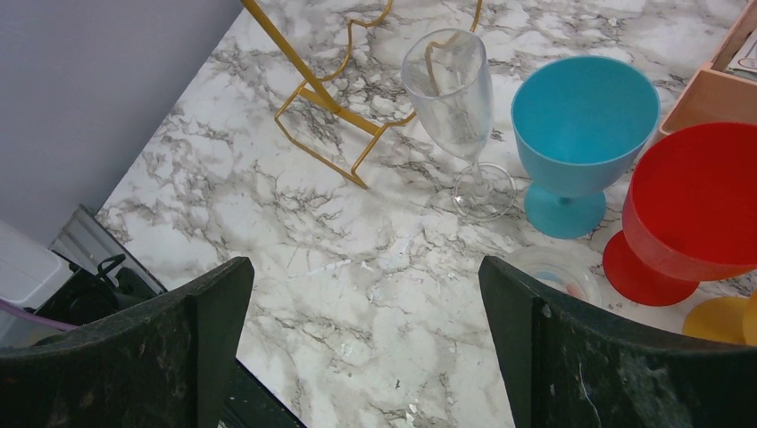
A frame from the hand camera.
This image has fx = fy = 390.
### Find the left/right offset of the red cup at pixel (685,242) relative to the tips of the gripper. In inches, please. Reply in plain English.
To line the gripper up with the red cup at pixel (685,242), it needs to move 9.1 in right.

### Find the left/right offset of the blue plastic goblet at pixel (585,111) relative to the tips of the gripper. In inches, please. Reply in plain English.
To line the gripper up with the blue plastic goblet at pixel (585,111), it needs to move 6.2 in right.

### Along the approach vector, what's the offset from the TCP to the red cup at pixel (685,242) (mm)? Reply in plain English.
The approach depth from the fingertips to the red cup at pixel (685,242) is about 85 mm.

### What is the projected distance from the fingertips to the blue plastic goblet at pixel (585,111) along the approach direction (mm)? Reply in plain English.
The axial distance from the jaws to the blue plastic goblet at pixel (585,111) is 160 mm.

